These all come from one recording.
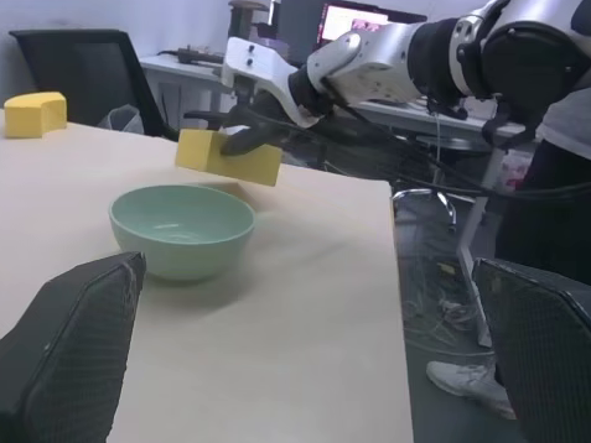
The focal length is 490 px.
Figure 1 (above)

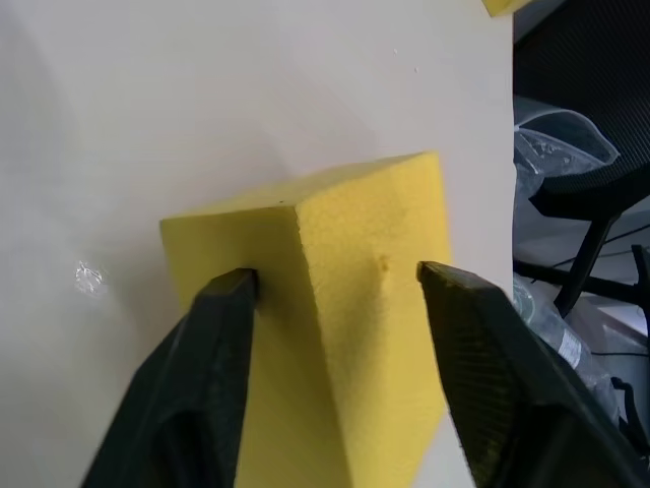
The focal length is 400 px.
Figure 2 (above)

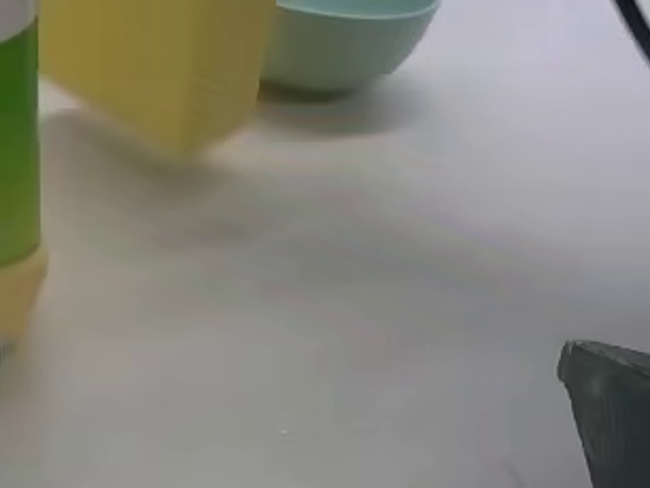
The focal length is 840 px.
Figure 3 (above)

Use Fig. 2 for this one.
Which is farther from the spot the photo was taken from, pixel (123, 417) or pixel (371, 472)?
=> pixel (371, 472)
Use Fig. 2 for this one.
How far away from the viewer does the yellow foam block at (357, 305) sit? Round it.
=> approximately 10 cm
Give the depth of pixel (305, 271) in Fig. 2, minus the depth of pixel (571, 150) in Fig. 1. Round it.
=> -76 cm
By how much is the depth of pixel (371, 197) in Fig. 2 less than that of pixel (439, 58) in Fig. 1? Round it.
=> 29 cm
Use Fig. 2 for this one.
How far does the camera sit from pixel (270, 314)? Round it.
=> approximately 10 cm
